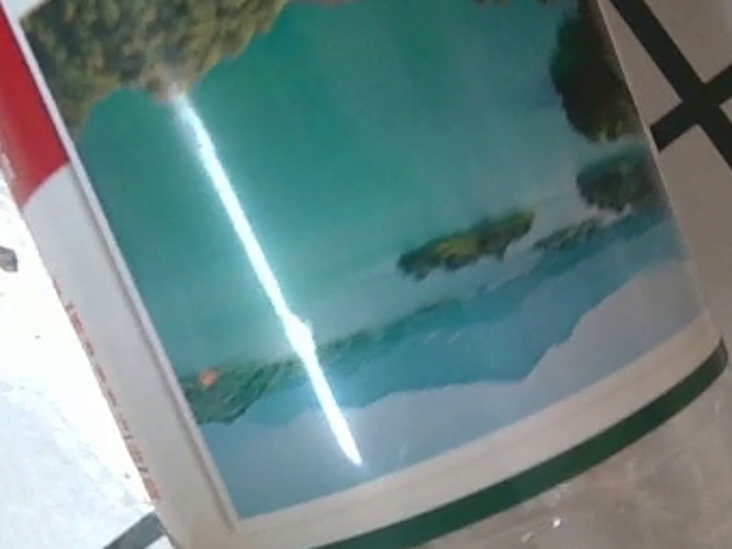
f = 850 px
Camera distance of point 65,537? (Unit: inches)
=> approximately 5.3in
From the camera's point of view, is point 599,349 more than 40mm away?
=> yes
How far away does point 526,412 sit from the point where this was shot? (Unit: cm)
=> approximately 6.3cm
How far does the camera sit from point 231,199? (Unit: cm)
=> approximately 6.3cm
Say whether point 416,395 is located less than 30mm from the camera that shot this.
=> no
